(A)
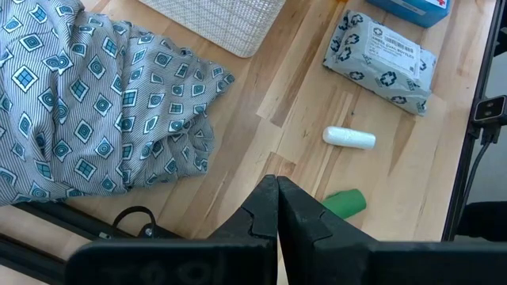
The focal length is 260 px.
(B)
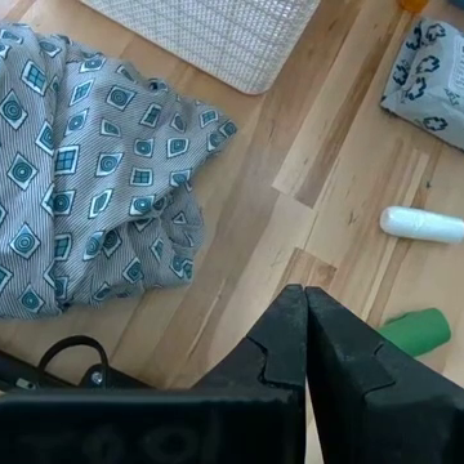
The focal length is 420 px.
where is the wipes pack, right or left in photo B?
right
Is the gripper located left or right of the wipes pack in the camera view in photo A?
left
